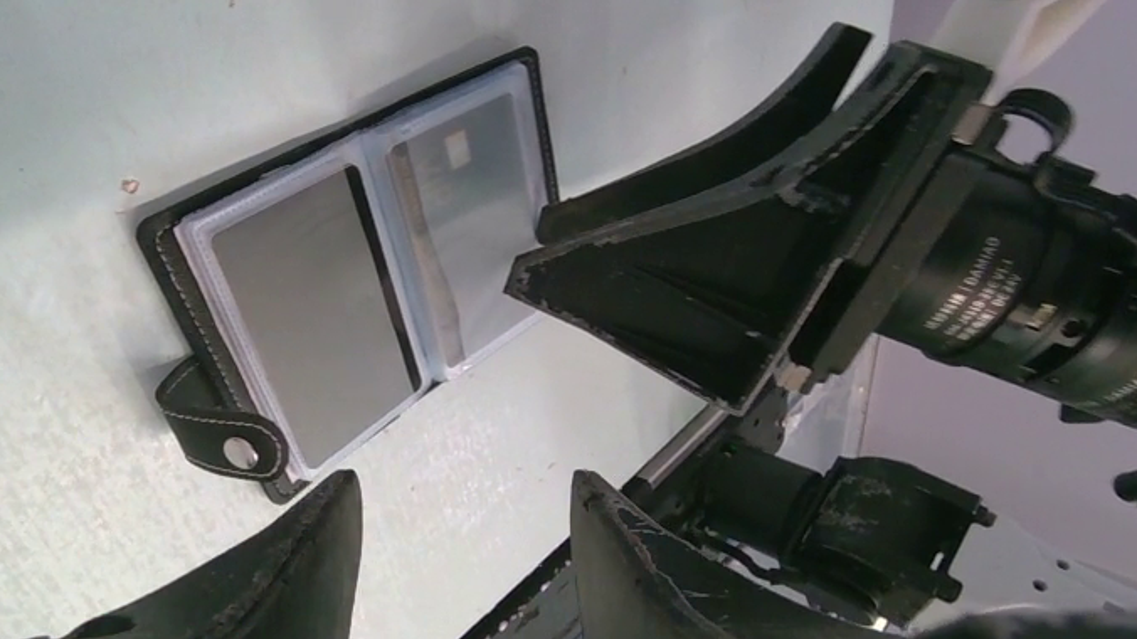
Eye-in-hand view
[request] open gripper how much for the card holder seen at (332, 263)? Reply in plain English.
[reply] The estimated width of the card holder seen at (332, 263) is 9.4cm.
